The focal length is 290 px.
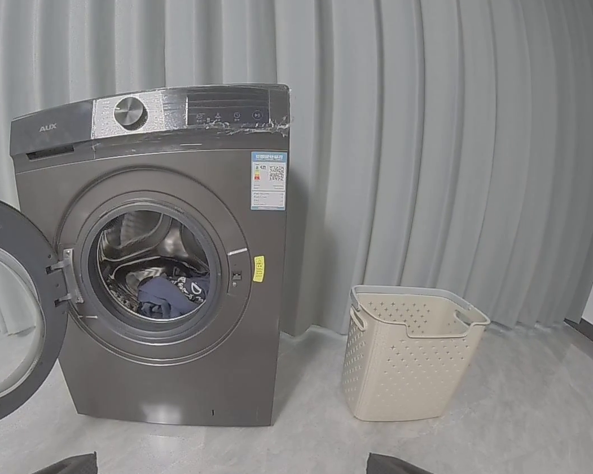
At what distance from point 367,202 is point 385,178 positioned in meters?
0.128

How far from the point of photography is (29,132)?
45.4 cm

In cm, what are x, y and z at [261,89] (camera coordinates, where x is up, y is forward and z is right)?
(27.8, 54.0, -5.4)

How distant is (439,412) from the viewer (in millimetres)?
801

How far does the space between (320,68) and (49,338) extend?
1175 mm

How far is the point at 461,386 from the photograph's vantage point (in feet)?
3.265

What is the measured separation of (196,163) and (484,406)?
1.180m

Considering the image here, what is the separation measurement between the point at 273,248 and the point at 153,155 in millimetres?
297

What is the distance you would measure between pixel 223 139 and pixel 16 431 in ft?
3.272

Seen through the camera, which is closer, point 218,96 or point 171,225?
point 218,96

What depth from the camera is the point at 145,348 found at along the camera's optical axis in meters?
0.595

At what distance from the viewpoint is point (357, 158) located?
3.828 feet

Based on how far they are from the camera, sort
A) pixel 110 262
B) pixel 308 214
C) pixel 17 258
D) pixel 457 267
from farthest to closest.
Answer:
1. pixel 457 267
2. pixel 308 214
3. pixel 110 262
4. pixel 17 258

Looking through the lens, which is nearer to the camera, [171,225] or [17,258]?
[17,258]

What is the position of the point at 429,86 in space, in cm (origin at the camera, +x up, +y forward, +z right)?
(61.6, 115.4, 54.5)

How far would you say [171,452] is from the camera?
57.4 cm

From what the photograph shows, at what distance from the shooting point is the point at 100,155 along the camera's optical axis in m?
0.499

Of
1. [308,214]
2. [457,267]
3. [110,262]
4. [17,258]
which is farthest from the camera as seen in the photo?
[457,267]

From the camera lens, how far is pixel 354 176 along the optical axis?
118.2 centimetres

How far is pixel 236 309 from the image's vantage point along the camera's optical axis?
61.5cm

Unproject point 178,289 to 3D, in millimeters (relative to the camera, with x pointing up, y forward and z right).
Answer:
(-130, 710, -302)

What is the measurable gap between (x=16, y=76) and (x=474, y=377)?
7.204ft

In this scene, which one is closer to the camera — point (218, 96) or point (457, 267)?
point (218, 96)
